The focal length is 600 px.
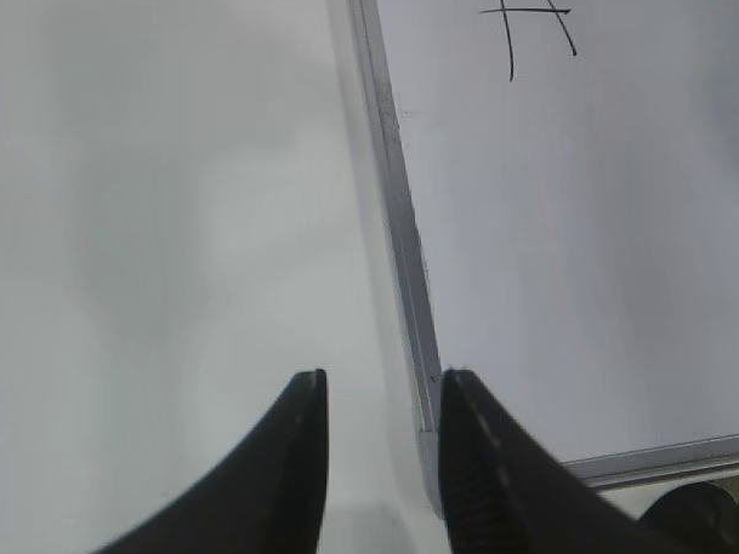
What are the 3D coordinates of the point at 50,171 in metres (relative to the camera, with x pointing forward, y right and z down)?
(0.403, -0.214, -0.071)

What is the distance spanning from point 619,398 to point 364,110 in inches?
9.96

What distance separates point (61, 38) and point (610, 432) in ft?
1.492

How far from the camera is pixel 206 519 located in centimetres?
7.0

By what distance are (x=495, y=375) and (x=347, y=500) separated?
0.119m

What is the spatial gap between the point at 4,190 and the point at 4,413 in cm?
14.5

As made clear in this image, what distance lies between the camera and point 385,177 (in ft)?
1.322

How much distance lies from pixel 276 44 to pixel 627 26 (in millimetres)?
252

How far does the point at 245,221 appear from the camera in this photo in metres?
0.399

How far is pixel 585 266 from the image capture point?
39.5 centimetres

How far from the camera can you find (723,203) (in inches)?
15.91

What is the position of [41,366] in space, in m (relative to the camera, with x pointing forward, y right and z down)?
(0.381, -0.205, 0.056)

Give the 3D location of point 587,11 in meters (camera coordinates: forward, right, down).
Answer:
(0.427, 0.157, -0.192)

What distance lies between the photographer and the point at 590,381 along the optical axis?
0.382 m

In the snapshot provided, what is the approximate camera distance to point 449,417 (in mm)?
106

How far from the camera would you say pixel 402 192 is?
0.401 m

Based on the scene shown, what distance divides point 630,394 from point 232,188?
0.291 m

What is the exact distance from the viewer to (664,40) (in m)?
0.424
